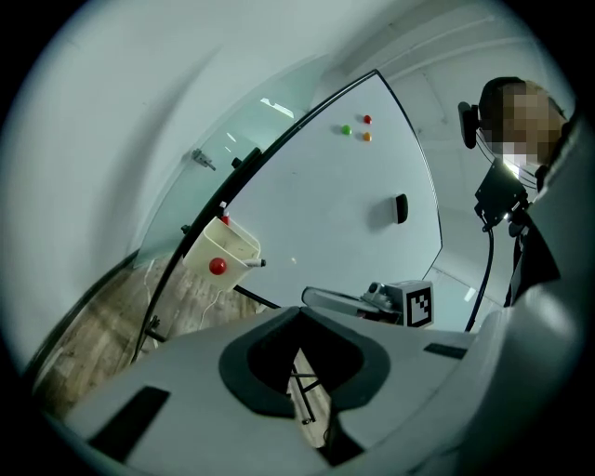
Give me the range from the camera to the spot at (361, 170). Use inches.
14.9 in
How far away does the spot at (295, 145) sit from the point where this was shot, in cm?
30.9 cm
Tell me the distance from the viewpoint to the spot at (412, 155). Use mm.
426 mm
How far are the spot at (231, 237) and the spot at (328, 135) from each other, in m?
0.353 m
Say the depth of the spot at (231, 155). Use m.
1.044 m
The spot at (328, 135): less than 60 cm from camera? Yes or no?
yes
